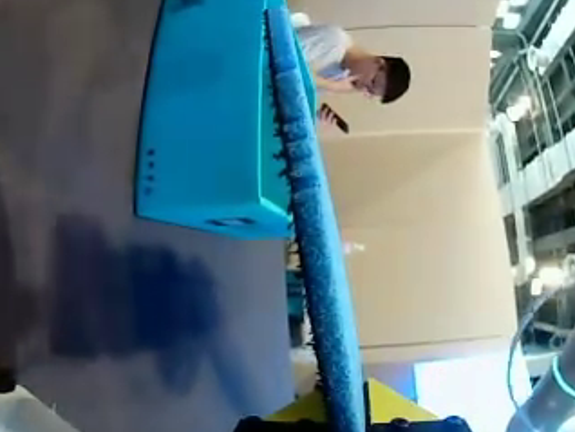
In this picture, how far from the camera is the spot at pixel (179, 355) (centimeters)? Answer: 44.1
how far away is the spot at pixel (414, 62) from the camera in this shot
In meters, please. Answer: 2.317
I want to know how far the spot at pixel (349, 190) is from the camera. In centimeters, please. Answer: 261.5
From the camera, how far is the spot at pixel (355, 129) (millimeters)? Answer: 2793
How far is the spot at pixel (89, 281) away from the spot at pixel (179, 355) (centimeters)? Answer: 18.4
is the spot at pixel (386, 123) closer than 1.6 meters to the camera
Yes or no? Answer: No
